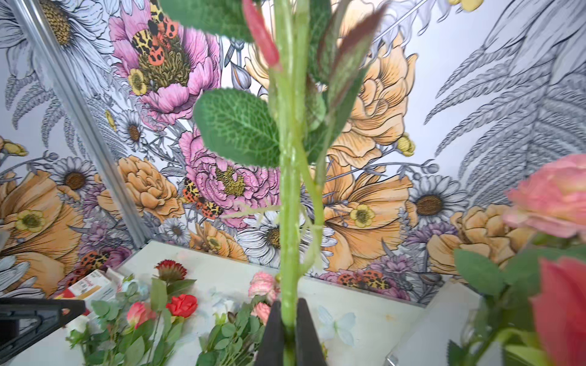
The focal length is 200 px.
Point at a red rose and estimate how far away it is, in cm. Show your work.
Position in the image: (182, 306)
Edge pixels: (167, 303), (196, 307)
Size in the image = √((196 − 167)² + (307 − 303)²) = 29 px
Actual size ≈ 8.0 cm
Depth = focal length × actual size ÷ size in the image = 200 × 8.0 ÷ 29 = 55.2 cm
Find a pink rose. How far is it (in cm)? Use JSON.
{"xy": [139, 314], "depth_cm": 53.8}
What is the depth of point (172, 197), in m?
0.716
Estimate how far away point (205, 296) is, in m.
0.628
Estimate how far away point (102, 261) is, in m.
0.737
